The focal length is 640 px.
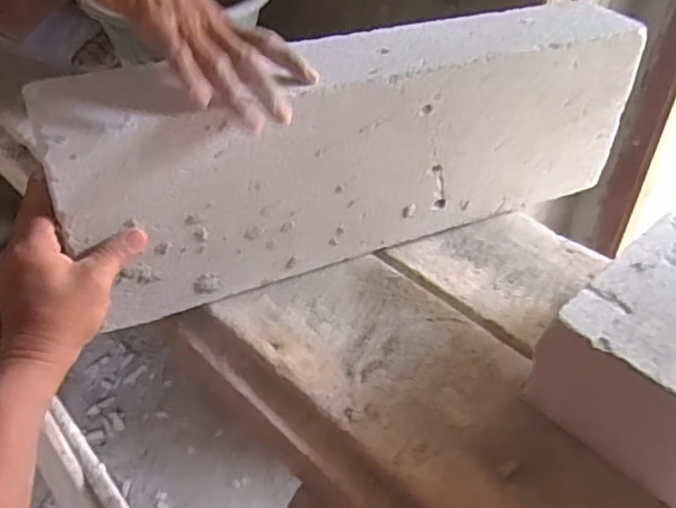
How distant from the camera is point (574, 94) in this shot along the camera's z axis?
0.644 metres

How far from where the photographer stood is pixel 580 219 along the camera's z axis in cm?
122.5

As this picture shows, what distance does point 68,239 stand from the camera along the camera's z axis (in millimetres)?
489

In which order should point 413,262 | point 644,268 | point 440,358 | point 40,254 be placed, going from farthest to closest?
point 413,262, point 440,358, point 644,268, point 40,254

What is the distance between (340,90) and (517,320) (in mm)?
270

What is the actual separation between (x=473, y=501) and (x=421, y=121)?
1.029ft

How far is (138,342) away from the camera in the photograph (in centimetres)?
180.9

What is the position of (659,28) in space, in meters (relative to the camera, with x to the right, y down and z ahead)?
(0.484, -0.340, 0.959)

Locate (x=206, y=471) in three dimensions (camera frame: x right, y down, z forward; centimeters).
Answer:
(-31.8, 52.4, 158.7)

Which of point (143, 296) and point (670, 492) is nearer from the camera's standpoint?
point (670, 492)

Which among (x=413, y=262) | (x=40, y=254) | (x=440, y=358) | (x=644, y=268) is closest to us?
(x=40, y=254)

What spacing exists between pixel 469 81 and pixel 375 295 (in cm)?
21.5

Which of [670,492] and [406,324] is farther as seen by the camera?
[406,324]

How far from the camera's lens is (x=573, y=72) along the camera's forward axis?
62.2 cm

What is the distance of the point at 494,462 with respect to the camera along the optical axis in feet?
1.614

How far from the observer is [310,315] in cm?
59.4

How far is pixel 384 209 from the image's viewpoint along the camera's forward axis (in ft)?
2.040

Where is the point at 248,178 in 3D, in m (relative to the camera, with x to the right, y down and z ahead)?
(-0.074, -0.062, 0.526)

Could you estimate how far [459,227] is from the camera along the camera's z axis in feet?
2.279

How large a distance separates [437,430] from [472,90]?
29.7 cm

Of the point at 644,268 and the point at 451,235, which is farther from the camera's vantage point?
the point at 451,235

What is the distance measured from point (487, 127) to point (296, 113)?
0.688 feet

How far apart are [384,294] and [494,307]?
0.105 m
